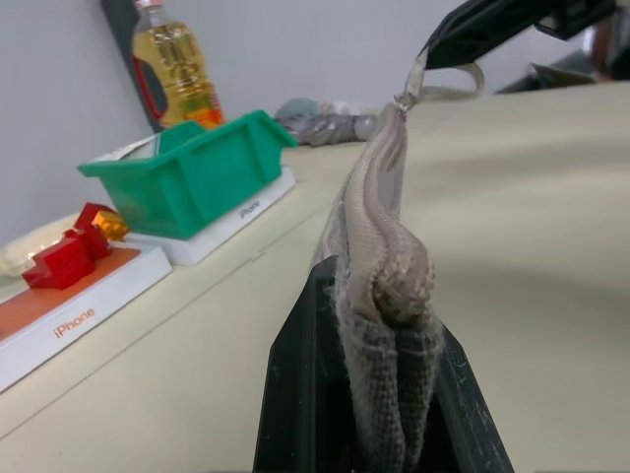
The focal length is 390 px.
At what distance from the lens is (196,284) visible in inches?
12.57

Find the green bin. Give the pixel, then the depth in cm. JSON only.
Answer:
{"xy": [193, 183], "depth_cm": 33.2}

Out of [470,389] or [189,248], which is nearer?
[470,389]

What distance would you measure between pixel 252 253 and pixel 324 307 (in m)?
0.276

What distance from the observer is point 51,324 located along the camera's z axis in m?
0.275

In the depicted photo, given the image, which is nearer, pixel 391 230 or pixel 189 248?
pixel 391 230

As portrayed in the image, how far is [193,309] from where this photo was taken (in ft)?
0.933

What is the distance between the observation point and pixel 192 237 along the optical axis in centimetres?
34.5

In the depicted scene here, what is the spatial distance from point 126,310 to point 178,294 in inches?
1.69

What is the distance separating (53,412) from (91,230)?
17.1cm

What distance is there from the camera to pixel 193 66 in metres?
0.553

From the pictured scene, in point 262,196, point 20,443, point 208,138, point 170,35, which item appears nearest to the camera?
point 20,443

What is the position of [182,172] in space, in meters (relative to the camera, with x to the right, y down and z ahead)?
(-0.109, -0.055, 0.324)

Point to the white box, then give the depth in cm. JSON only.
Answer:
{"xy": [94, 315], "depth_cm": 29.6}

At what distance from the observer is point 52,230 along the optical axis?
16.66 inches

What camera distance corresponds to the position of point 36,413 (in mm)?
226

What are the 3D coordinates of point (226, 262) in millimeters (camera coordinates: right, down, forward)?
(-75, 21, 340)

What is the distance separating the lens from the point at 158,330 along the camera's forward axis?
0.892 feet

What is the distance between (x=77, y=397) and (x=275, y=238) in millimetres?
190
